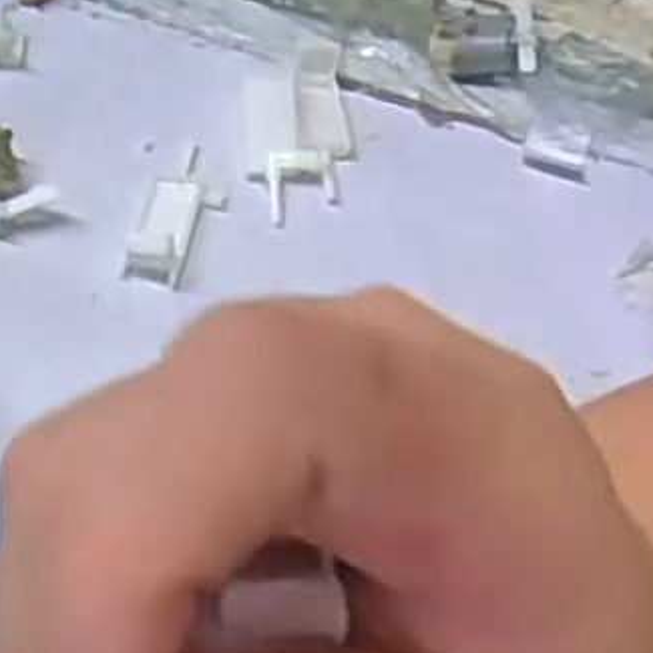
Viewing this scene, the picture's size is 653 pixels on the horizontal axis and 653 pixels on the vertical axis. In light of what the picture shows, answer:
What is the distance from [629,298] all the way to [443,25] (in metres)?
0.112

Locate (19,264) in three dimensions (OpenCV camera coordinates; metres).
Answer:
(-0.094, -0.019, 0.398)

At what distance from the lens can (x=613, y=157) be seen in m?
0.458

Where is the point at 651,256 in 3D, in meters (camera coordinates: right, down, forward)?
(0.101, -0.023, 0.433)

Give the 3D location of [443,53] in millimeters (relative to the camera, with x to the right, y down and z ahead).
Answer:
(40, -95, 463)

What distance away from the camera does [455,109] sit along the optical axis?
46.2 centimetres

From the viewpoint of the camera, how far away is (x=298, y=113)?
0.437 meters

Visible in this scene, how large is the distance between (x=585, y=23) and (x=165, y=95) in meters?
0.152

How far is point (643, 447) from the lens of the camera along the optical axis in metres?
0.248

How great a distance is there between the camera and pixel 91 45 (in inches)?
17.91

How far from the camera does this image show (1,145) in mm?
403

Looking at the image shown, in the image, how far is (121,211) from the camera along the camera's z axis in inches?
16.30

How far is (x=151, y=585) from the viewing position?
0.122m

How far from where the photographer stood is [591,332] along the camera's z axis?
1.360 feet

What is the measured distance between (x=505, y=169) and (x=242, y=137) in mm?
88
